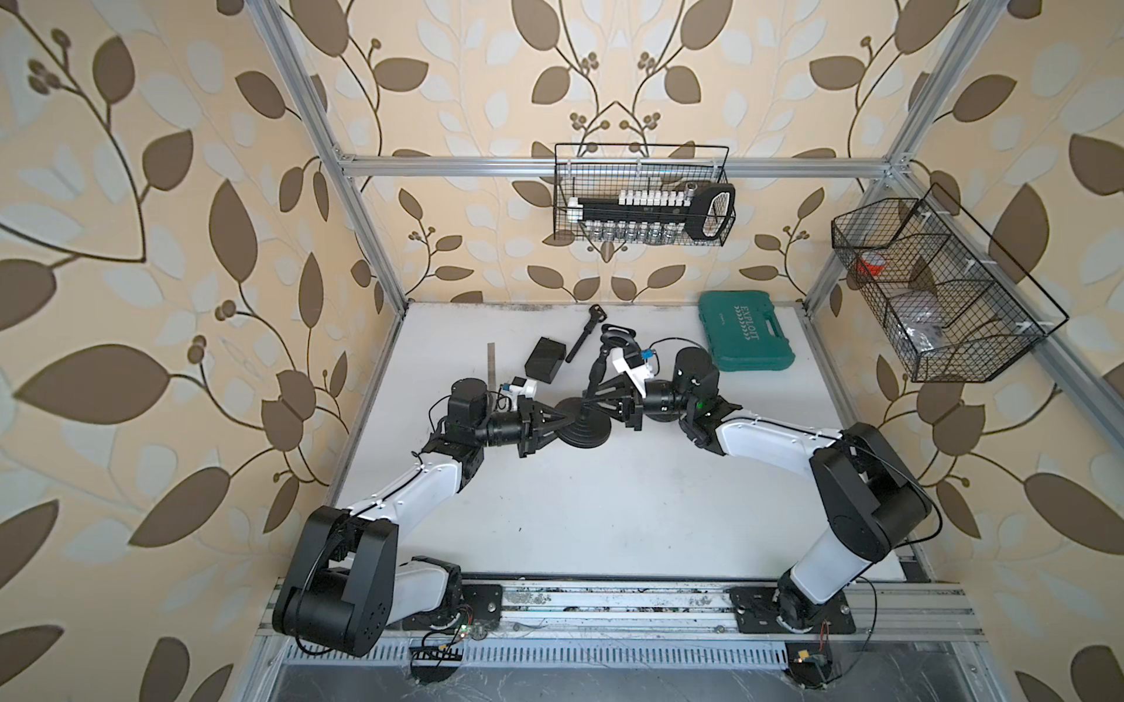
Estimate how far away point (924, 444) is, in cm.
87.6
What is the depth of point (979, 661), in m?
0.713
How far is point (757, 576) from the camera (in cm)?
78.8
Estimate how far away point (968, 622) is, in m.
0.745
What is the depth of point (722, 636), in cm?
73.0
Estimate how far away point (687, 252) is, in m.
1.136
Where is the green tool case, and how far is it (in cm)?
(743, 326), 110.7 cm
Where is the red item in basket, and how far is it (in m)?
(870, 262), 0.892 m
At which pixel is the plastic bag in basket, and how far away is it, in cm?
(923, 321), 75.4 cm
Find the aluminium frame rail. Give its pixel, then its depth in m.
(526, 605), 0.766 m
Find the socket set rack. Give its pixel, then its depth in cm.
(706, 212), 85.4 cm
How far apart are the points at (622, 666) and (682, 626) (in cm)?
12.1
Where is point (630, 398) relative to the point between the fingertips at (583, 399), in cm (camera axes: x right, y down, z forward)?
7.8, -0.8, -3.9
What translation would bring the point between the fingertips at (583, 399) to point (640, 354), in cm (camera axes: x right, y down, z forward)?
9.1, -8.2, -6.8
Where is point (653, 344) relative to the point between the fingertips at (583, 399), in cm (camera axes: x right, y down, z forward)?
11.2, -9.8, -7.1
